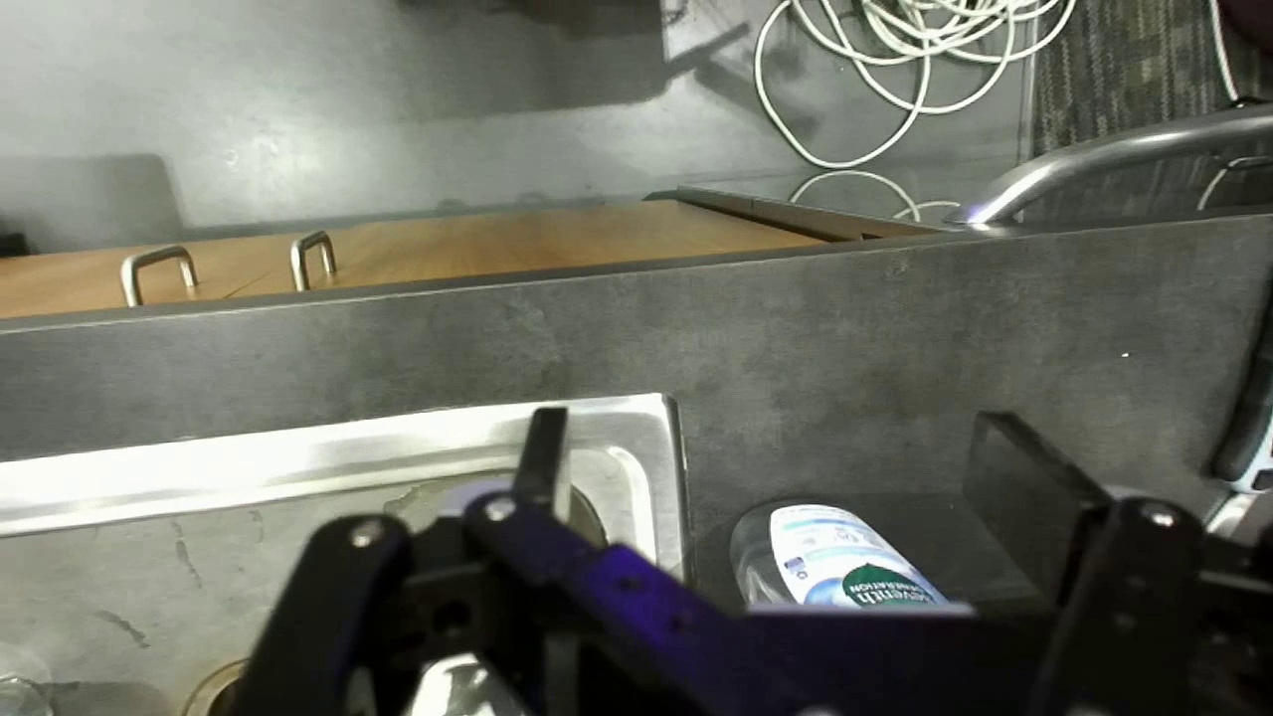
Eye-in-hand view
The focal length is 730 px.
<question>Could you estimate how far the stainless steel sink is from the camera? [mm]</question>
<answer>Approx. 466 millimeters.</answer>
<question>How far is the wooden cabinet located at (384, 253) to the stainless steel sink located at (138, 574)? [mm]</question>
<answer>Approx. 324 millimeters.</answer>
